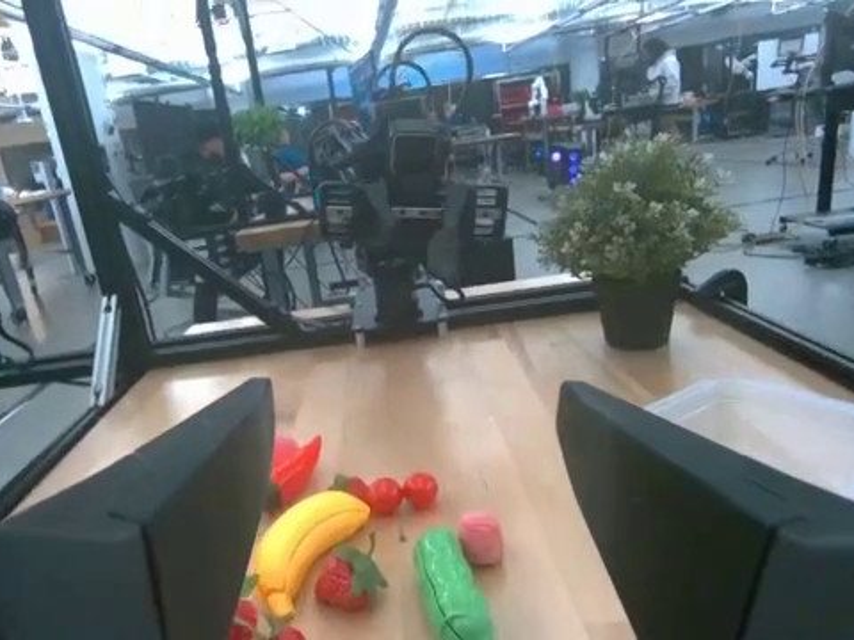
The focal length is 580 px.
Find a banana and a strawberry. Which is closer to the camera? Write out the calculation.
Banana: at (328, 516), depth ≈ 38.2 cm
Strawberry: at (347, 584), depth ≈ 32.8 cm
Depths: 32.8 < 38.2
Closer to the camera: strawberry
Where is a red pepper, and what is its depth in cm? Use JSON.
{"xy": [292, 472], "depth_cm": 45.3}
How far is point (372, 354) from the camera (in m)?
0.732
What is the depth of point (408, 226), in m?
0.576
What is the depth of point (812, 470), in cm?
38.4
